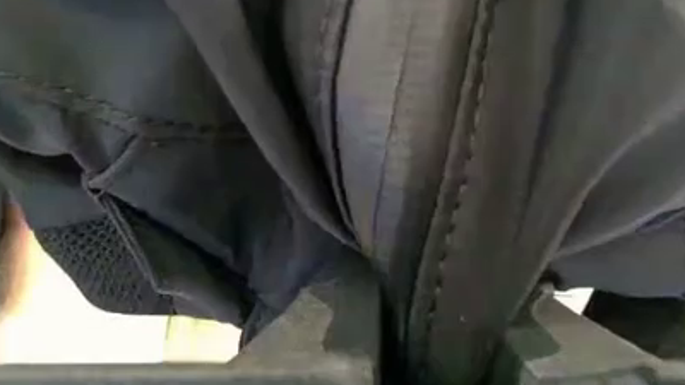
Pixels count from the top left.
Query: What's the range from the camera to the point at (26, 60)? Tell me briefly.
Result: Roughly 10.0 cm from the viewpoint.
Query: Give the depth of the point at (168, 94) relative to the camera. Tell me briefly.
Result: Depth: 9.9 cm.
Query: Distance of the point at (425, 36) relative to the point at (168, 94)? Tell me briefly.
Result: Around 5.3 cm, point to point.
Query: From this vantage point, how far off is the point at (564, 182)? Tell me briefly.
Result: Roughly 7.0 cm from the viewpoint.
Query: Along the viewing direction, how far away is the point at (425, 36)? Tell me briefly.
Result: 6.6 cm, roughly.
Query: What distance separates the point at (432, 288) from the camera? Tell me briefly.
Result: Somewhere near 7.1 cm.
